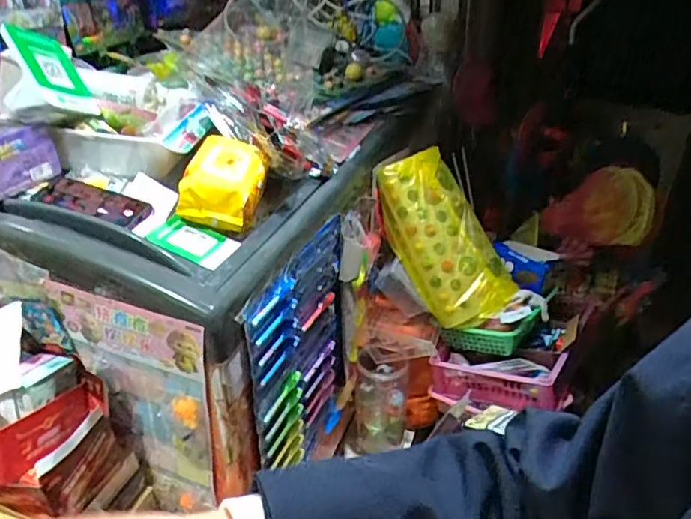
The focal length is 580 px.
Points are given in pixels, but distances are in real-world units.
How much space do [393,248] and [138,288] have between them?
0.67 meters

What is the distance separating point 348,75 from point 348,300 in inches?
24.90

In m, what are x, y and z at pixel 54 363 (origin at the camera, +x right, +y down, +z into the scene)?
(-0.420, 0.150, 0.832)

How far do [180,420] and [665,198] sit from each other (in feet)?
3.88

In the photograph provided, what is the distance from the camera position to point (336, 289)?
3.712ft

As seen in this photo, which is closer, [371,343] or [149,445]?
[149,445]

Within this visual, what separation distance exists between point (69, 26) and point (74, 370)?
0.77m

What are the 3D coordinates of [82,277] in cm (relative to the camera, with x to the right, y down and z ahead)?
(-36.6, 2.5, 80.3)

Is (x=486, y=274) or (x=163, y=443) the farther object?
(x=486, y=274)

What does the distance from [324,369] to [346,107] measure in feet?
2.09

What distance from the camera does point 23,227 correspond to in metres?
0.84

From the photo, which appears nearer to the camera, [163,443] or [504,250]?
[163,443]

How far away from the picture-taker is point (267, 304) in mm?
884

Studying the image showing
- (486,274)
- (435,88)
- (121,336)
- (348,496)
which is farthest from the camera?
(435,88)

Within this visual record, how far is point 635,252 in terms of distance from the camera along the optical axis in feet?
5.25

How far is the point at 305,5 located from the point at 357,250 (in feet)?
2.43

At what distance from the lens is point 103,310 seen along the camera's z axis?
31.83 inches

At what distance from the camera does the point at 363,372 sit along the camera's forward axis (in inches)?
51.20

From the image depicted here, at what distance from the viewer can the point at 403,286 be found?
1.34m

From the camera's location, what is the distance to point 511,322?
1.27 meters

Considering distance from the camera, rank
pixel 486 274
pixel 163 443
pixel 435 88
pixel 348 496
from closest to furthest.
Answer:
pixel 348 496
pixel 163 443
pixel 486 274
pixel 435 88

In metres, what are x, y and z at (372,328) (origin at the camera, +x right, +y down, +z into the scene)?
(0.063, 0.160, 1.335)

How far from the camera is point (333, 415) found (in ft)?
4.15
